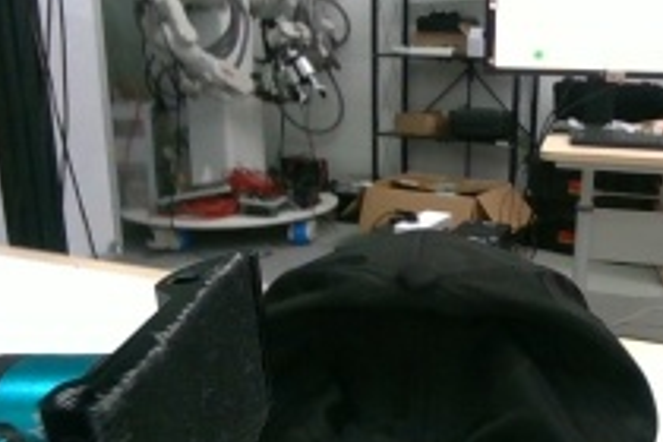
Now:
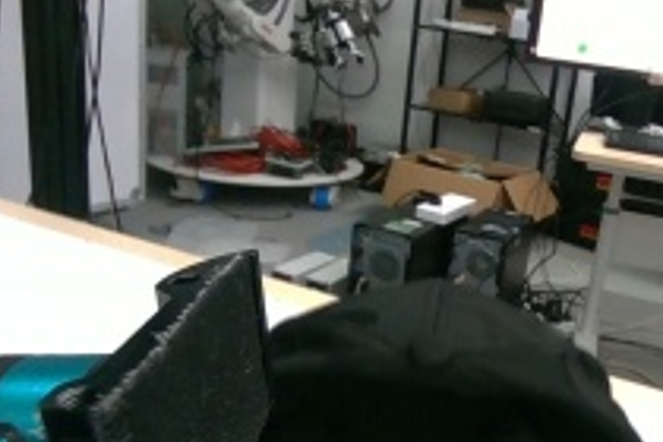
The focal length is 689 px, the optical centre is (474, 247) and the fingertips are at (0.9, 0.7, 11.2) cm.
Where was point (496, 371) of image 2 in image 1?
[478, 286]
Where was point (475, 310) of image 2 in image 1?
[454, 246]
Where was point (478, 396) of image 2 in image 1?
[465, 314]
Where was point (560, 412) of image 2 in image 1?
[541, 319]
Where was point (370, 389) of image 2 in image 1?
[367, 319]
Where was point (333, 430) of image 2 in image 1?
[335, 372]
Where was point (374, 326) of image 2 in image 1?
[364, 265]
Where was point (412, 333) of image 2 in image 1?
[399, 266]
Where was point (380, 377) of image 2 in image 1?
[375, 304]
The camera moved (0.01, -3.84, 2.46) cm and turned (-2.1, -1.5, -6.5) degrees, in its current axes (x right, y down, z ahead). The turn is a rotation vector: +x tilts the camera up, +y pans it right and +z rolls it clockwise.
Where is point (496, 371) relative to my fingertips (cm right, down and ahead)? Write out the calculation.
In image 1: (478, 286)
Lens distortion: small
With the camera's turn undone = (478, 286) rotated by (2.1, 1.5, 6.5) degrees = (493, 262)
Parallax in y = 262 - 371 = -109 px
Pixels from centre = 262 - 247 = 15 px
Depth = (focal length × move down - pixels from centre × move ahead) / parallax = (689 × (-3.84) - 15 × 2.46) / (-109) = (-2645.76 - 36.9) / (-109) = -2682.66 / (-109) = 24.6 cm
Right of the camera = (x - centre x) × depth / focal length = (496 - 474) × 24.6 / 689 = 0.8 cm
Down from the camera = (y - centre y) × depth / focal length = (371 - 247) × 24.6 / 689 = 4.4 cm
Offset = (right, down, depth) - fingertips = (0.8, 4.4, 24.6) - (0.9, 0.7, 11.2) = (-0.1, 3.7, 13.4) cm
Between the fingers? no
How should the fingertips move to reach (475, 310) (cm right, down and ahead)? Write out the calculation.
In image 1: (454, 246)
Lens distortion: small
With the camera's turn undone = (454, 246) rotated by (2.1, 1.5, 6.5) degrees = (474, 220)
Parallax in y = 220 - 310 = -90 px
Pixels from centre = 220 - 247 = -27 px
Depth = (focal length × move down - pixels from centre × move ahead) / parallax = (689 × (-3.84) - (-27) × 2.46) / (-90) = (-2645.76 - (-66.42)) / (-90) = -2579.34 / (-90) = 28.7 cm
Right of the camera = (x - centre x) × depth / focal length = (475 - 474) × 28.7 / 689 = 0.0 cm
Down from the camera = (y - centre y) × depth / focal length = (310 - 247) × 28.7 / 689 = 2.6 cm
Offset = (right, down, depth) - fingertips = (0.0, 2.6, 28.7) - (0.9, 0.7, 11.2) = (-0.9, 1.9, 17.5) cm
Between the fingers? no
